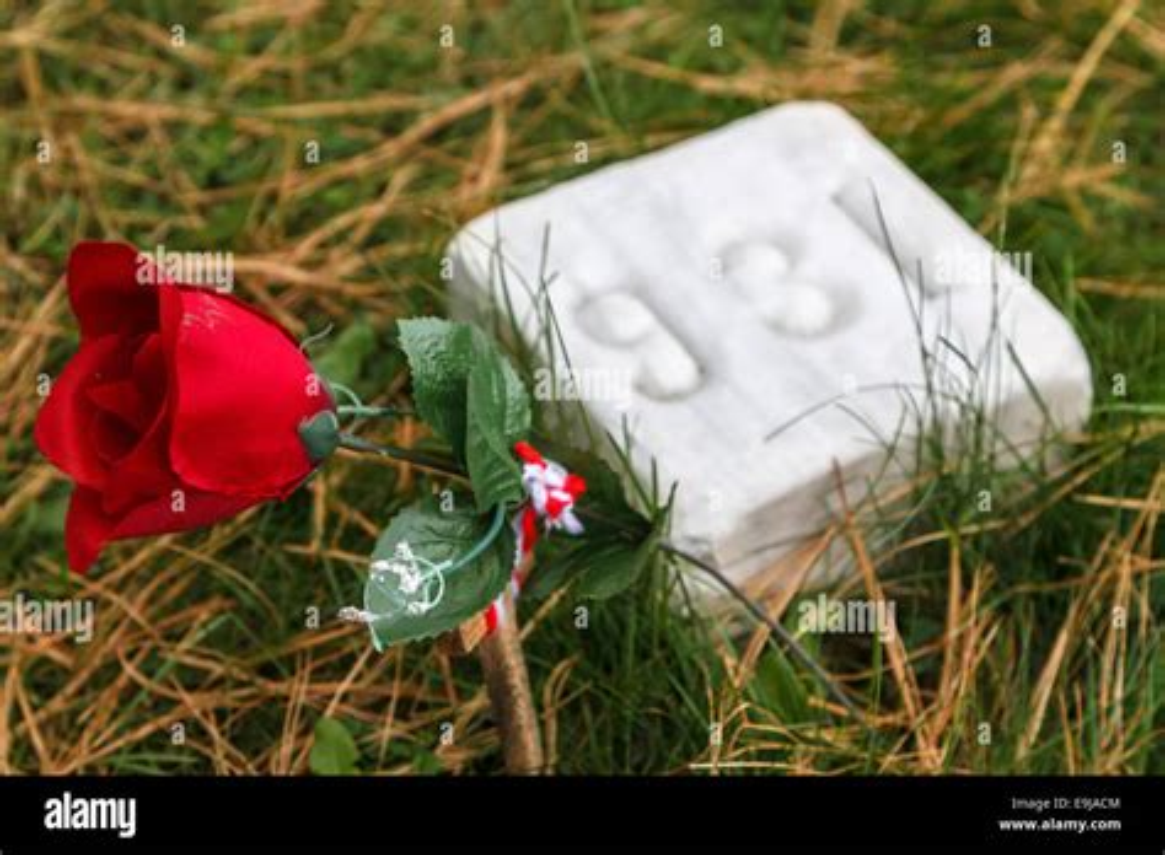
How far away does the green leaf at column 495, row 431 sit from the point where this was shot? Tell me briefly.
Roughly 78.2 centimetres.
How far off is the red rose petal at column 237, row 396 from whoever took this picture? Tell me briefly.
Roughly 75.1 centimetres.
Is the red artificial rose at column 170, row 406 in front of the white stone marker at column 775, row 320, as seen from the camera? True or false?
True.
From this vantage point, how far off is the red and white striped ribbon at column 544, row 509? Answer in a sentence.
Its depth is about 80.1 centimetres.
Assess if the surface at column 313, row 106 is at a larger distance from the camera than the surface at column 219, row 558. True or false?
True.
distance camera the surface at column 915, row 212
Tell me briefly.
Around 101.1 centimetres.
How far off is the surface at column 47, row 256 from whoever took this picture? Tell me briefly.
Somewhere near 112.6 centimetres.
